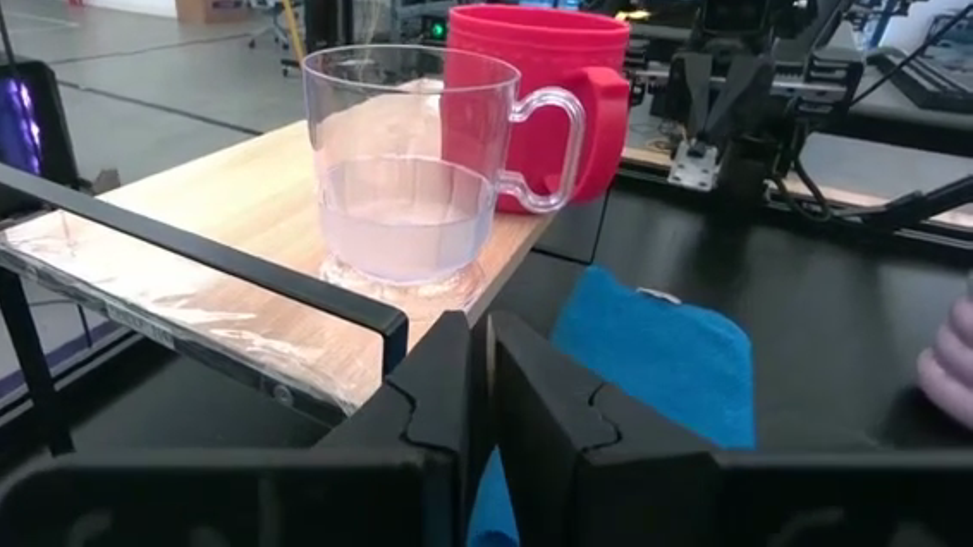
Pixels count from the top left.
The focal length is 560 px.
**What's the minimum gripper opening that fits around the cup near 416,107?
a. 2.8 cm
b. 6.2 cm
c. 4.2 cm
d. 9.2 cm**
d. 9.2 cm

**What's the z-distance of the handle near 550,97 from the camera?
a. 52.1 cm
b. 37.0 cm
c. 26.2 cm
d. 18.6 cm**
d. 18.6 cm

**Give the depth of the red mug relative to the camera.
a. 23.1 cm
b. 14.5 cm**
a. 23.1 cm

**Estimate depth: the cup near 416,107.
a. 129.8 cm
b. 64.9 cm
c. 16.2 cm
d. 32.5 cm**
c. 16.2 cm

